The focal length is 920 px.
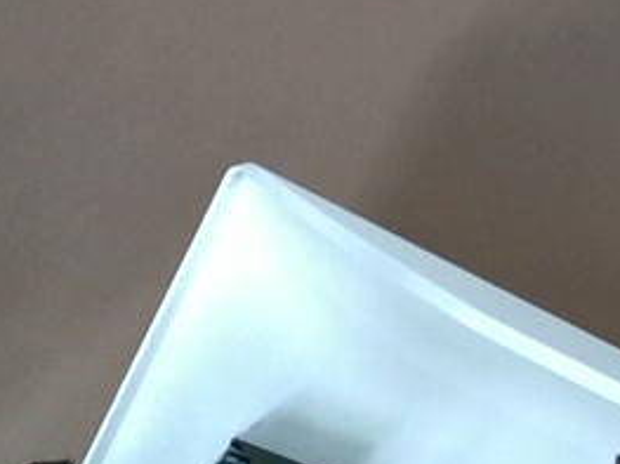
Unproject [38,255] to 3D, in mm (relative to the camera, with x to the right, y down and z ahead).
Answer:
(-120, 9, 426)

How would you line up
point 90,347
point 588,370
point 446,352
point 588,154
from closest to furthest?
point 588,370, point 446,352, point 588,154, point 90,347

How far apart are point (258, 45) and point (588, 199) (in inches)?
6.36

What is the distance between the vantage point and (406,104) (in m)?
0.398

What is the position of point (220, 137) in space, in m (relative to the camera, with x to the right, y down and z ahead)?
(-0.039, -0.042, 0.408)

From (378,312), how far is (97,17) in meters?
0.205

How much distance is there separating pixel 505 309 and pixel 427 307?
0.038 m

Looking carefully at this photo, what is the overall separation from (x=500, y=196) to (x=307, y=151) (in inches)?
3.48

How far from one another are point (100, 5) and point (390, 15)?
0.126 meters

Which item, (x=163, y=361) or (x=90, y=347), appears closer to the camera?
(x=163, y=361)

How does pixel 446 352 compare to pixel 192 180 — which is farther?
pixel 192 180

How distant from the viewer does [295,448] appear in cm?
29.6

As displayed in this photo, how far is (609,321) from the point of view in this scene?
0.410 metres

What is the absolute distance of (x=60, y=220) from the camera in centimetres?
42.2

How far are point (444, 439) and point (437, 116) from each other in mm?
160

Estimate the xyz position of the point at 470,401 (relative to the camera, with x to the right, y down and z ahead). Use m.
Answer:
(0.049, 0.052, 0.282)

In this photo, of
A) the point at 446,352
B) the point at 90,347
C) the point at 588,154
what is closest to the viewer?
the point at 446,352

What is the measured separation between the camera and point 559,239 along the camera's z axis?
0.404 m

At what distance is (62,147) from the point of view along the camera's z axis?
415 millimetres

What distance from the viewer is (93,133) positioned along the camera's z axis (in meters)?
0.413

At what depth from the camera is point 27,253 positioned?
1.398 ft

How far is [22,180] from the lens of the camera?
42.0 cm

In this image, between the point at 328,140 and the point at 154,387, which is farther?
the point at 328,140
